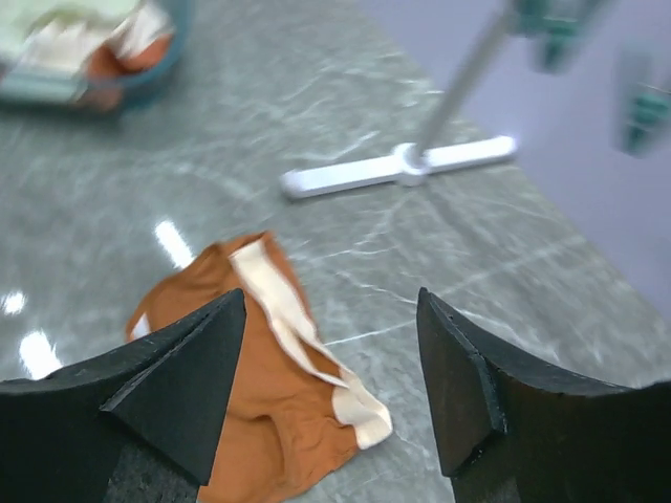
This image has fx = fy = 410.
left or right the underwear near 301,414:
left
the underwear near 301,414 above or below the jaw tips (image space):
below
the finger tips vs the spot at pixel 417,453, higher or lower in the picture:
higher
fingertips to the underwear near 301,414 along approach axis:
5.4cm
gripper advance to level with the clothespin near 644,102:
9.0cm
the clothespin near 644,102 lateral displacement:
14.2cm right
